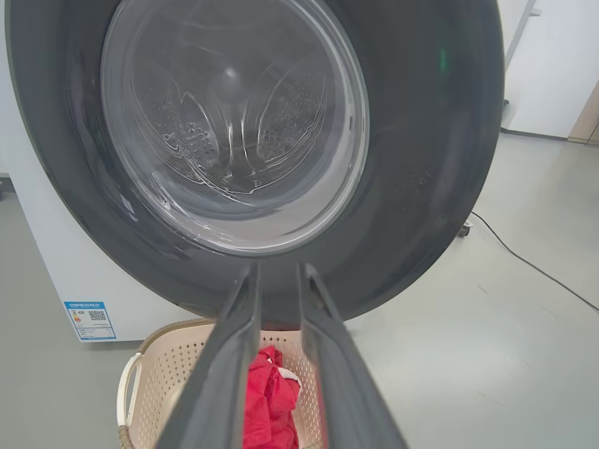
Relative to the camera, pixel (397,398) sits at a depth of 63.9 cm.
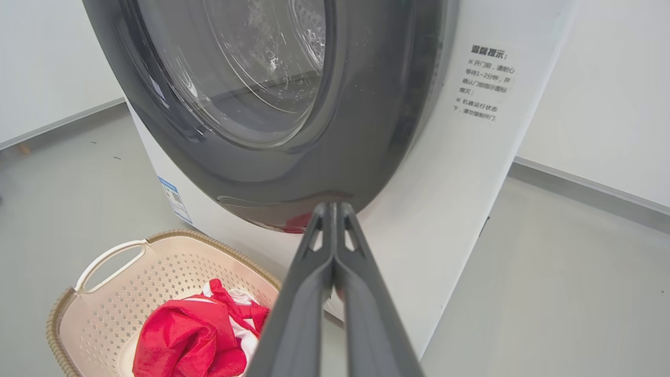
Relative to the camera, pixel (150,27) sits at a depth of 39.9 cm.
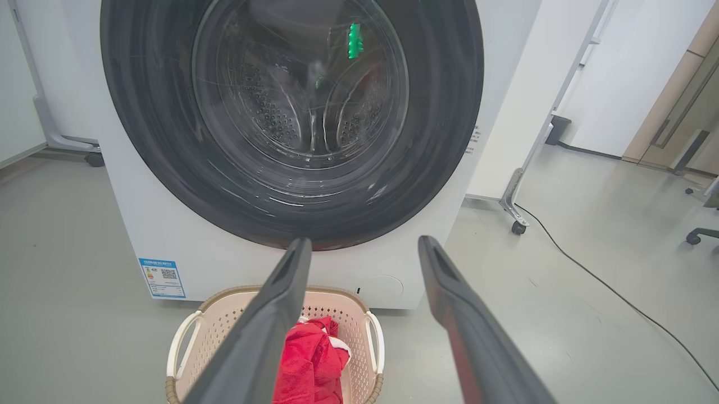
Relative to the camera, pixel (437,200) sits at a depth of 51.3 cm.
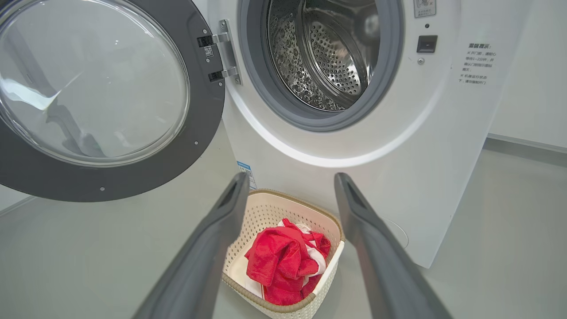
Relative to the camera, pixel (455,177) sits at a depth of 33.5 cm.
